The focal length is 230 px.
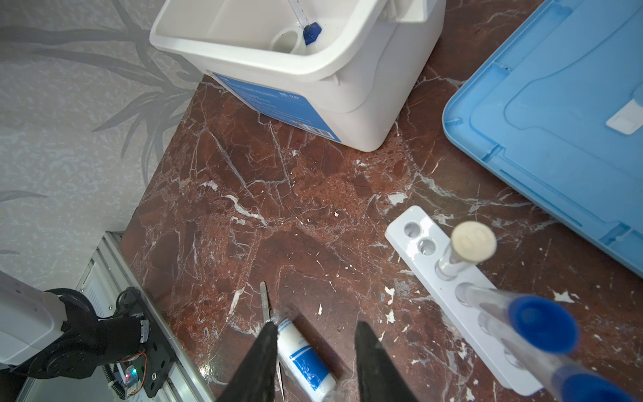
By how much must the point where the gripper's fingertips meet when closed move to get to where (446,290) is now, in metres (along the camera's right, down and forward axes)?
(0.111, 0.017, 0.092)

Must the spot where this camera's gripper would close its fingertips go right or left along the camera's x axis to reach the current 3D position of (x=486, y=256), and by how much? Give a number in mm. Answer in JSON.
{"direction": "right", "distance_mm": 69}

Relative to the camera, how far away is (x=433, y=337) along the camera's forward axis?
22.2cm

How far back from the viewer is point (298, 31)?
37.5 centimetres

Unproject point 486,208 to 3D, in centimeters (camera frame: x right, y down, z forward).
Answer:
(17.5, 0.6, 22.8)

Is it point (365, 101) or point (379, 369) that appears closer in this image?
point (379, 369)

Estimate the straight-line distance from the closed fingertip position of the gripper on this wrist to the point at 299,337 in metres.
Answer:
0.194

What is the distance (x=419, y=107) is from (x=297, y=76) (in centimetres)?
20.0

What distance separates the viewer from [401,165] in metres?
0.279

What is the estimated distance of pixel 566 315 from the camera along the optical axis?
7.3 cm

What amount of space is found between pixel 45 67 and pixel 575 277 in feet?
2.690

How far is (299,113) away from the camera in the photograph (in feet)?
0.909

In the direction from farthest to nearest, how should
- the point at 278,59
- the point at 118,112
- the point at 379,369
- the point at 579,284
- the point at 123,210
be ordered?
the point at 123,210 → the point at 118,112 → the point at 579,284 → the point at 278,59 → the point at 379,369

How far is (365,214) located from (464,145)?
128 mm

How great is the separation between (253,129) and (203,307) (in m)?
0.300

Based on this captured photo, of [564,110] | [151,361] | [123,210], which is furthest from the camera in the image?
[123,210]

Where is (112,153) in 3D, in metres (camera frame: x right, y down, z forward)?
(-0.483, -0.112, 0.548)

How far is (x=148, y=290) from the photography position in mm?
446

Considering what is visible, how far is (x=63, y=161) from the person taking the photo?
0.490 meters

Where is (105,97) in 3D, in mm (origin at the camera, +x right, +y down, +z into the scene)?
(-462, -220, 505)

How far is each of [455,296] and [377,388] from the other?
0.155 metres

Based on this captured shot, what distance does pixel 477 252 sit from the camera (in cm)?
9.0

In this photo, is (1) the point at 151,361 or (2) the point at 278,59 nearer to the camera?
(2) the point at 278,59

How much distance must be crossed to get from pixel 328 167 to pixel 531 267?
0.776 ft

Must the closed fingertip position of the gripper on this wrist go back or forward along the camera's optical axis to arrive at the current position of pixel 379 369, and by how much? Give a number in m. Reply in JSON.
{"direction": "back", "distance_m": 0.027}

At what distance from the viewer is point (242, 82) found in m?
0.278

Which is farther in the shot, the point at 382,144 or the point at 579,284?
the point at 382,144
